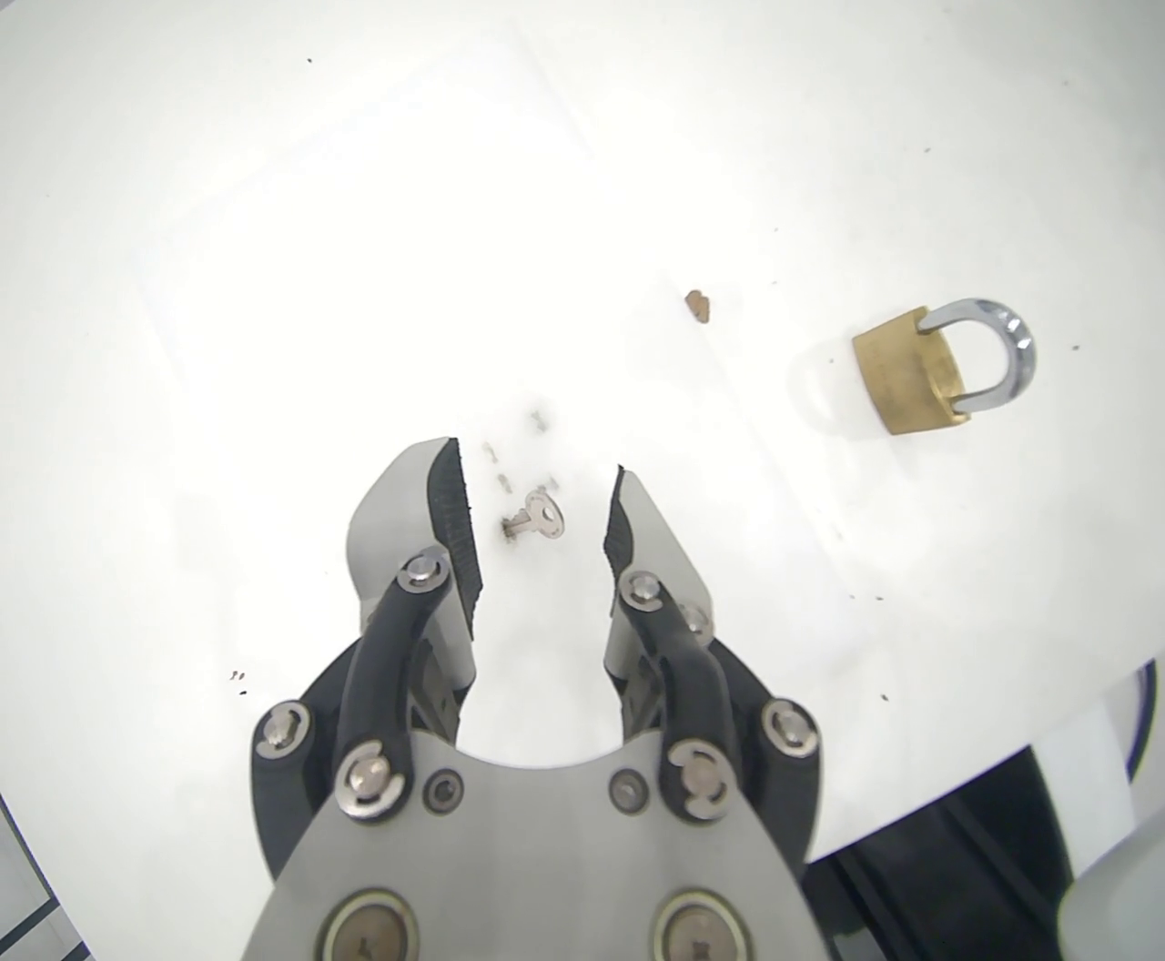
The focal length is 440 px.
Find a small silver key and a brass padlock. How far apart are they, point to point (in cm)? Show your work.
Small silver key: at (541, 520), depth ≈ 17.5 cm
Brass padlock: at (914, 383), depth ≈ 15.6 cm
Difference in the image plane ≈ 14.9 cm
Depth difference = 17.5 - 15.6 = 1.9 cm
Total distance = sqrt(difference in the image plane^2 + depth difference^2) = sqrt(14.9^2 + 1.9^2) = 15.0 cm
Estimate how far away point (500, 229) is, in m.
0.182
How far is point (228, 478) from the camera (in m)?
0.186
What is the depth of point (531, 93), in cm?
18.1
